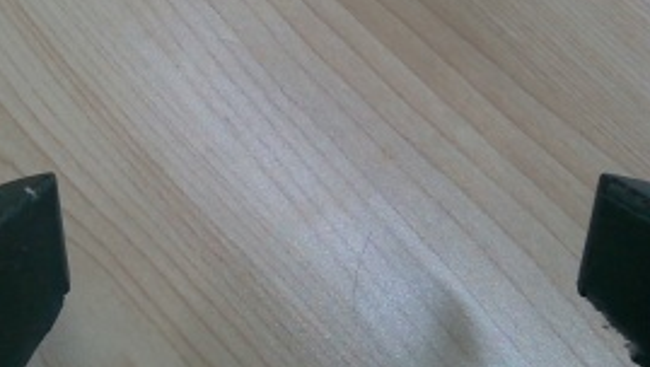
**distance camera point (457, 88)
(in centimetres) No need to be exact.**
16 cm

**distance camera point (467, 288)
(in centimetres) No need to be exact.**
13 cm

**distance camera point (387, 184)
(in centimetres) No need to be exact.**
14 cm

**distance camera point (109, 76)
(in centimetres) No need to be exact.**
15 cm

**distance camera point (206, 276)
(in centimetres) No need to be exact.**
13 cm

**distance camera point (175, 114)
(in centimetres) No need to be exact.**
14 cm

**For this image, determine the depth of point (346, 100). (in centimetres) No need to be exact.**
15 cm

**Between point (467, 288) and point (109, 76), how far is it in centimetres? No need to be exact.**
11 cm

